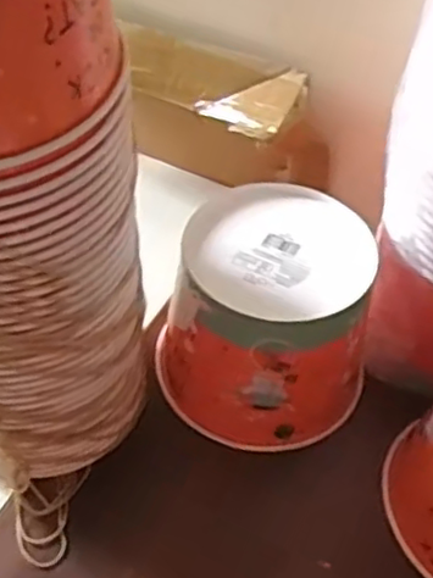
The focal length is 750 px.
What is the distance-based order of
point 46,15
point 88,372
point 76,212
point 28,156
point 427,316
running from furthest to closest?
point 427,316 > point 88,372 > point 76,212 > point 28,156 > point 46,15

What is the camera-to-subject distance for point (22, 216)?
0.365 metres

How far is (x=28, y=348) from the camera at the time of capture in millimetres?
434

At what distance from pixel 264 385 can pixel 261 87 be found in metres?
0.269

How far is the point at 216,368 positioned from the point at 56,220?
0.201 meters

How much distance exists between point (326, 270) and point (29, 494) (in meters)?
0.263

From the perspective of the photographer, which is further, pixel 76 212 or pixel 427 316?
pixel 427 316

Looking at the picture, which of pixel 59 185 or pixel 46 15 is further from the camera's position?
pixel 59 185

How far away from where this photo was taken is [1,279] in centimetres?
38.9

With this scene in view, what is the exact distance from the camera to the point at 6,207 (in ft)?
1.171

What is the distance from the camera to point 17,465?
0.526 meters

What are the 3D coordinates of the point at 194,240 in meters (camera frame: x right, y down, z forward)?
(-0.017, -0.034, 0.540)

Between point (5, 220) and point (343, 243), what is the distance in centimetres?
26.3

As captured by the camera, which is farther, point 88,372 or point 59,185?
point 88,372

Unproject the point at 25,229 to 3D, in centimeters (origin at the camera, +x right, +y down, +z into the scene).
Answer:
(-9.6, -3.0, 37.0)

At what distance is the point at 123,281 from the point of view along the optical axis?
46.2 centimetres

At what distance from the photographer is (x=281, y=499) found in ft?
1.787

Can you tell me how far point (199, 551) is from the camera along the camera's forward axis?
1.684ft

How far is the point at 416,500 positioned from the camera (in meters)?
0.521

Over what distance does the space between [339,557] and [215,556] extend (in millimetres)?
85

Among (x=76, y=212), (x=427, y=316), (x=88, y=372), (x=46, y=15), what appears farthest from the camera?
(x=427, y=316)

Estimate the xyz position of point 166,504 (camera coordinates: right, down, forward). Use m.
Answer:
(-0.036, 0.153, 0.530)

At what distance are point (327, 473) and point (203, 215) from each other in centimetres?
21.1
